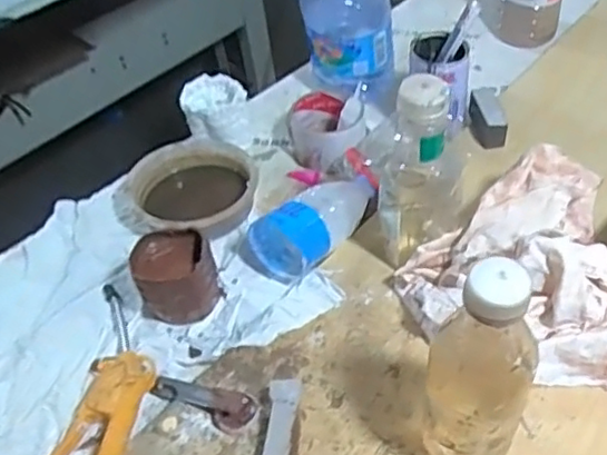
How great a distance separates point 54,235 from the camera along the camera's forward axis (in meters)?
0.755

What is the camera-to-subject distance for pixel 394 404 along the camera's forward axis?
1.866ft

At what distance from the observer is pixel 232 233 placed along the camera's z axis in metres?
0.739

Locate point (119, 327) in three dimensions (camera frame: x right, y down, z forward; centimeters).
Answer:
(-15.8, 9.1, 66.9)

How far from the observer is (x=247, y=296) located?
2.247 ft

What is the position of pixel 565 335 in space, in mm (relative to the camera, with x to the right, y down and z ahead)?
(221, 92, 551)

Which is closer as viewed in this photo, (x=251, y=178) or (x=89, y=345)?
(x=89, y=345)

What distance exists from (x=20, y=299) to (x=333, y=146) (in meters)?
0.333

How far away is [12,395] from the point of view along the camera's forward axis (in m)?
0.634

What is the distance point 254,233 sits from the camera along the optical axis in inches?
26.69

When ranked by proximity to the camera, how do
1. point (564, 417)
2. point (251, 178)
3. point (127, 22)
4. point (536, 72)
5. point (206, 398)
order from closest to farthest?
point (564, 417)
point (206, 398)
point (251, 178)
point (536, 72)
point (127, 22)

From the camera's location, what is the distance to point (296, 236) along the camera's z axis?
25.72 inches

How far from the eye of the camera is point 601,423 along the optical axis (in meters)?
0.529

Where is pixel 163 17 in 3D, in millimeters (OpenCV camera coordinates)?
(-303, -482, 1725)

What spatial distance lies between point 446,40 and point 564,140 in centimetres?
17.8

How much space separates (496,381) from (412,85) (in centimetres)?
23.9

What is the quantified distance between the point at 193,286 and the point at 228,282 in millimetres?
59

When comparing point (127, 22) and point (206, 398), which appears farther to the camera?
point (127, 22)

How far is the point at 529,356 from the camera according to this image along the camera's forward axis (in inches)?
16.67

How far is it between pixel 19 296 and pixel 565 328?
49.6 centimetres

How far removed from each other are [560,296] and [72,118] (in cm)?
142.8

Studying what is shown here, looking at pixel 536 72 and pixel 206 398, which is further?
pixel 536 72

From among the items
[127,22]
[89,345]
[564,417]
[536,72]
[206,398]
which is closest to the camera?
[564,417]
